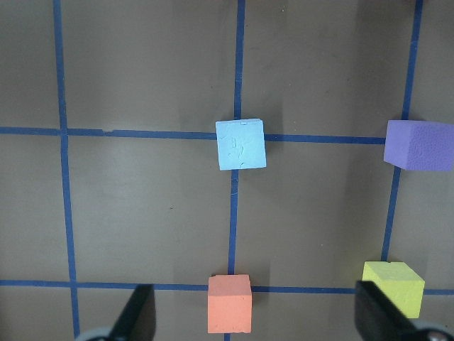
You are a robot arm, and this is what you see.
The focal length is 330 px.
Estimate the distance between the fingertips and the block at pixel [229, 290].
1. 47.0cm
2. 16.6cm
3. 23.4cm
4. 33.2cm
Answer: 4. 33.2cm
